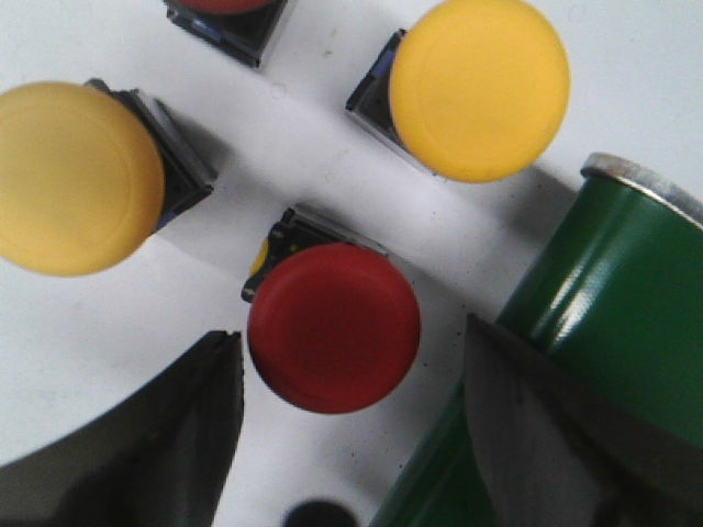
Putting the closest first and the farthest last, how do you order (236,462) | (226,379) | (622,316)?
(226,379) → (622,316) → (236,462)

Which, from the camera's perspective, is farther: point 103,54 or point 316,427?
point 316,427

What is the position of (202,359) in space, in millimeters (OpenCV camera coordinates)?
(-28, 23, 102)

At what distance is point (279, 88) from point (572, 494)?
14.6cm

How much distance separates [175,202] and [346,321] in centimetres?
6.4

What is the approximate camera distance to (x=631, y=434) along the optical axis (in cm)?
7.6

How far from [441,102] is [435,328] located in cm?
11.0

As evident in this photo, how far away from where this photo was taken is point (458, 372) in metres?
0.206

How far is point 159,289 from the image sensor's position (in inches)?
7.38

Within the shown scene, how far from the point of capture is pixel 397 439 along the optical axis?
0.680 ft

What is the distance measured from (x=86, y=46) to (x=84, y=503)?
15.4cm

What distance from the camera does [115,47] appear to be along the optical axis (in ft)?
0.565

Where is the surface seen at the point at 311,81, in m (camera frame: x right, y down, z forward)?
(-0.014, -0.053, 0.181)

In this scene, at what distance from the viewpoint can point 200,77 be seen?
17.7 cm

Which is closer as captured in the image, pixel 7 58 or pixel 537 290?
pixel 537 290

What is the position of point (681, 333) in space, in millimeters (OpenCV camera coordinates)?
(80, 23, 132)

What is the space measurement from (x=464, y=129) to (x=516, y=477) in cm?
6.7

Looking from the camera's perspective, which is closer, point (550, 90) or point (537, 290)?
point (550, 90)

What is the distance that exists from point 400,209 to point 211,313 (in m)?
0.077

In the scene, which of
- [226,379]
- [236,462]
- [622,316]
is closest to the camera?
[226,379]

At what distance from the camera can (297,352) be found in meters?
0.117

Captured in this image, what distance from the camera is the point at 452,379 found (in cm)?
20.6

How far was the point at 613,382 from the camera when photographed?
13.2cm
